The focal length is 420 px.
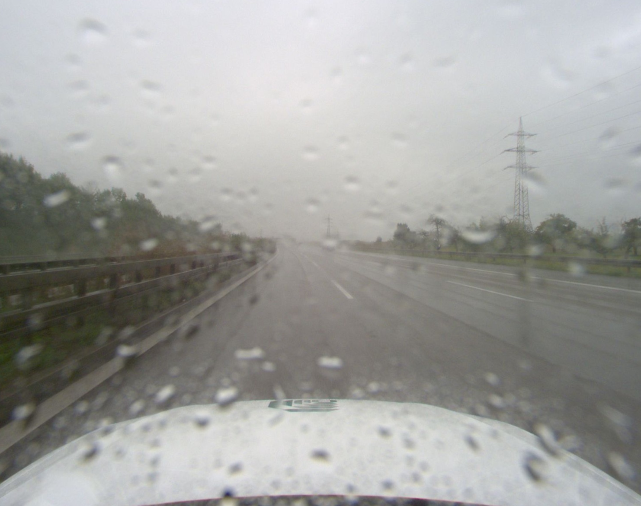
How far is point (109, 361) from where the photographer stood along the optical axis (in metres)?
5.53

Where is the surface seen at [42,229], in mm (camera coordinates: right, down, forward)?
(-31398, -2593, 45183)

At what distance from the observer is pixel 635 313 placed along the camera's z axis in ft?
29.3

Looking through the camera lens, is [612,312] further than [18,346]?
Yes

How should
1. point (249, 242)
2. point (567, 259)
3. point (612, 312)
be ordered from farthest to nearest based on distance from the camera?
point (249, 242), point (567, 259), point (612, 312)

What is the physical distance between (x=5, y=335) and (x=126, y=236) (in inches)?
277

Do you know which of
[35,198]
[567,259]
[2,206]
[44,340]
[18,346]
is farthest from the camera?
[35,198]

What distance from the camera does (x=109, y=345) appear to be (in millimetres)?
6110

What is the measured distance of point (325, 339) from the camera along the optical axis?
22.6 feet

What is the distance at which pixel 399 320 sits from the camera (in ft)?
27.4

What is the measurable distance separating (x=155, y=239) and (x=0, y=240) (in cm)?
3442

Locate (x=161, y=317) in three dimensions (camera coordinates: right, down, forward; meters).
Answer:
(-3.23, 1.27, 8.27)

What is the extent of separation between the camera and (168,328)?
774cm

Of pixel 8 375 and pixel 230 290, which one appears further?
pixel 230 290

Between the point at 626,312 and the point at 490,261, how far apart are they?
22288 mm

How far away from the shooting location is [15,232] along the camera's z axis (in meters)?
41.9

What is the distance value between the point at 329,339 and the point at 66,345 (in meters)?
3.81

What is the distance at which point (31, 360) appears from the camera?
480cm

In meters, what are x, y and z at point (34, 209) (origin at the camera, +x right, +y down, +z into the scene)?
(-32.35, -4.89, 45.19)

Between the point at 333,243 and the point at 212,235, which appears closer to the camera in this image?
the point at 212,235

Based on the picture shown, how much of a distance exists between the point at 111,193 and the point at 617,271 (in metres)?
73.1

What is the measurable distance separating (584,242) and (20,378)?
49.6m

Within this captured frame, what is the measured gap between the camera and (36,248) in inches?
1631
